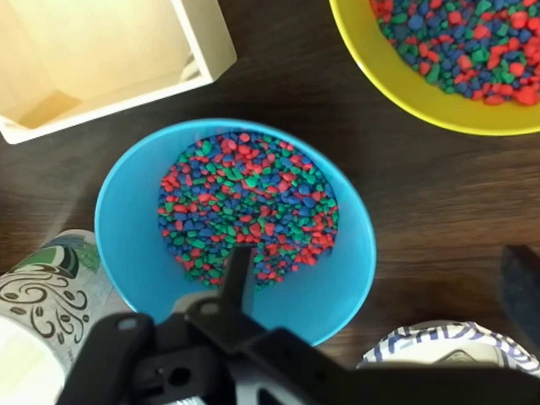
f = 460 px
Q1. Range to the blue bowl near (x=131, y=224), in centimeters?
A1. Around 30.8 centimeters.

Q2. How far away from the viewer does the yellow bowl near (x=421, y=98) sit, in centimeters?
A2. I'd estimate 23.3 centimeters.

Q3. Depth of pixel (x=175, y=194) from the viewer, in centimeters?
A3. Pixel (x=175, y=194) sits about 32.2 centimeters away.

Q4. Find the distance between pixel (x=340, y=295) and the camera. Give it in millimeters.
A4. Roughly 301 millimeters from the viewpoint.

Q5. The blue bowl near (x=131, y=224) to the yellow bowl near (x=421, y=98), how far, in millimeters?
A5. Just about 196 millimeters.

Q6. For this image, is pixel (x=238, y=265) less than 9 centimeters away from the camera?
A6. No.

